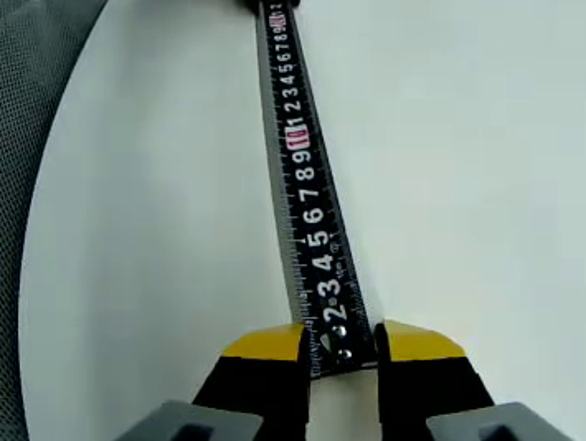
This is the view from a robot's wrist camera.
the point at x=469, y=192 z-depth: 0.15 m.
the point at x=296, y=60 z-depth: 0.18 m.
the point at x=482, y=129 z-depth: 0.16 m.
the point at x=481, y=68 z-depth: 0.18 m.
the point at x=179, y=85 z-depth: 0.20 m.
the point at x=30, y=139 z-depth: 0.21 m.
